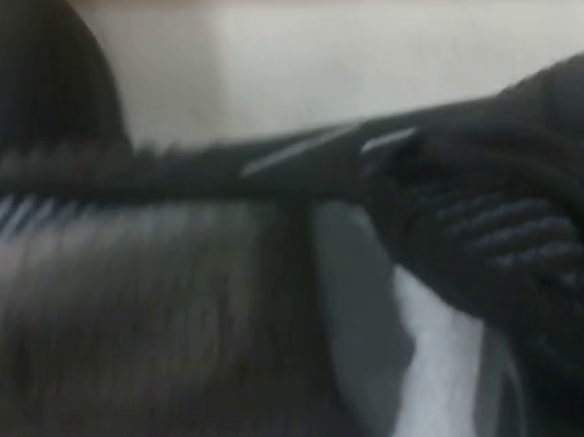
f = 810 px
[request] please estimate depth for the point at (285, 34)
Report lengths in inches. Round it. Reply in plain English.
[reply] Relative to the camera, the point at (285, 34) sits at a depth of 14 in.
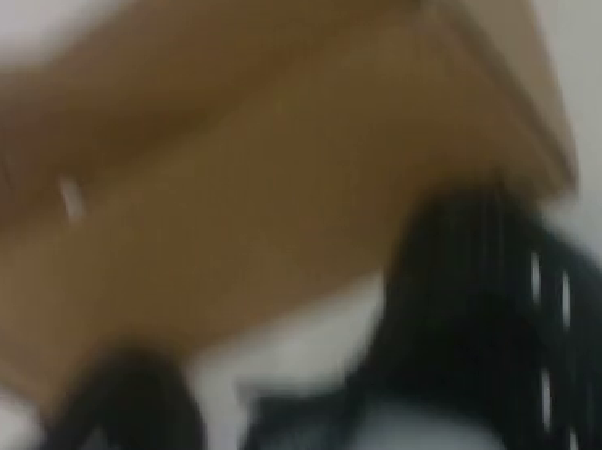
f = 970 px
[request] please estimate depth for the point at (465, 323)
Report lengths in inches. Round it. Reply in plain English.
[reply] Relative to the camera, the point at (465, 323) sits at a depth of 12 in.
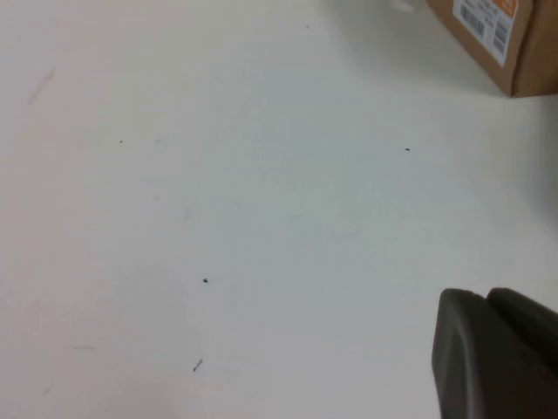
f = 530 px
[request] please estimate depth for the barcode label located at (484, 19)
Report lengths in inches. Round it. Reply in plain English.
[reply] Relative to the camera, the barcode label located at (484, 19) sits at a depth of 14 in.
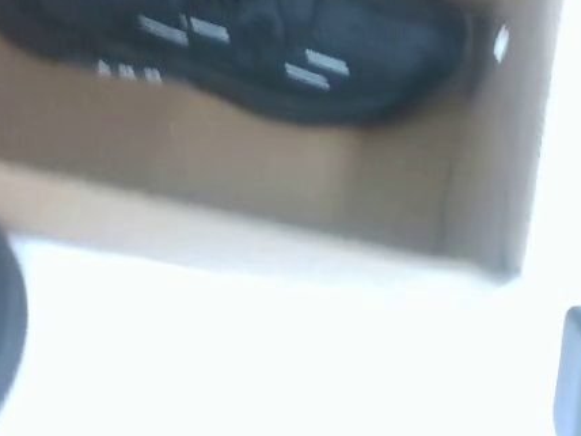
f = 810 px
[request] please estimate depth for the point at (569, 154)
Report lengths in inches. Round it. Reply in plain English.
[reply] Relative to the camera, the point at (569, 154) sits at a depth of 20 in.
